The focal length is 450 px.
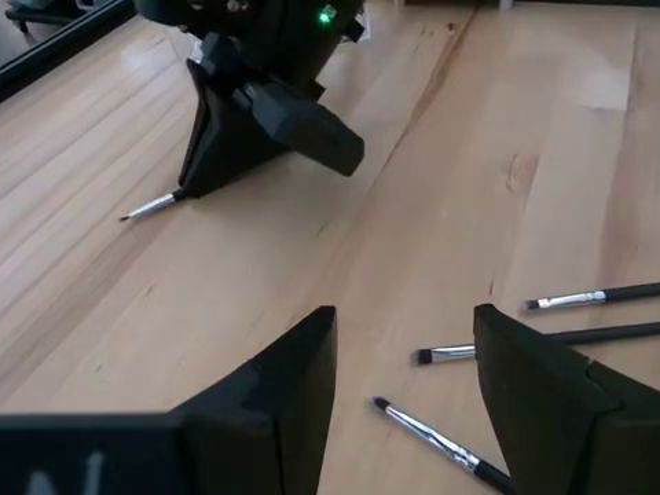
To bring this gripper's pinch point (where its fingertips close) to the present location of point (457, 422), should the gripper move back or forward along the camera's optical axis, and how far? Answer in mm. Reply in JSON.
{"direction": "forward", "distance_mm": 71}

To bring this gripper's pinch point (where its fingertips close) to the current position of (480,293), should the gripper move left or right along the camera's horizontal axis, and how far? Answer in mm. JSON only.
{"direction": "right", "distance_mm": 56}

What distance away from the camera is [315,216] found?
27.2cm

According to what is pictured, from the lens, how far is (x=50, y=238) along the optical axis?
303mm

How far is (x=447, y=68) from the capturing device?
1.175ft

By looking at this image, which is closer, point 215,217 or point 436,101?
point 215,217

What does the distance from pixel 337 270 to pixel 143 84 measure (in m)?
0.30

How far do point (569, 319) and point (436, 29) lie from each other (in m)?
0.31

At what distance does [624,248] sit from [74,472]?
25.1cm

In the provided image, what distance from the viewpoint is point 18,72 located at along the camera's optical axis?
457 mm

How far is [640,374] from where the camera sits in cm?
17.6

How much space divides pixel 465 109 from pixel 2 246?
0.33 m

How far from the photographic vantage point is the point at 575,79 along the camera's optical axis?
319 millimetres

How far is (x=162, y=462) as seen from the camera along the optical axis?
36 mm

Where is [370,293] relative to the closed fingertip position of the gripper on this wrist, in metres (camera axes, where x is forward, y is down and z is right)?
(0.120, 0.004, 0.002)

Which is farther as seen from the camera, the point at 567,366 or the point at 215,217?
the point at 215,217

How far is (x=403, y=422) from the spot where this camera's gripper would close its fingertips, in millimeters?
92

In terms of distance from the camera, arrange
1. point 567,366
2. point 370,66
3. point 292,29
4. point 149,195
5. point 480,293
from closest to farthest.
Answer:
point 567,366 < point 480,293 < point 292,29 < point 149,195 < point 370,66

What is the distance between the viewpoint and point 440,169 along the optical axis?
281mm

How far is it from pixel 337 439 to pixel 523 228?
14.7 centimetres

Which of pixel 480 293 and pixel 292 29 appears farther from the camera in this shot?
pixel 292 29

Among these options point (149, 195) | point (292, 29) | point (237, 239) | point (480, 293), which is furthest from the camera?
point (149, 195)

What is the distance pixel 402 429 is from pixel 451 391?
27mm

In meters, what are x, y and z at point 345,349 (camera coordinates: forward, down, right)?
(0.211, 0.048, 0.008)

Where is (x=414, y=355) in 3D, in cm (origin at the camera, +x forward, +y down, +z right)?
(20.2, 5.0, 3.9)

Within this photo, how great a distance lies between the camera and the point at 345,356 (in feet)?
0.68

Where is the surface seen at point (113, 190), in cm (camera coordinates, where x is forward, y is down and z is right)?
(32.5, -4.0, -15.1)
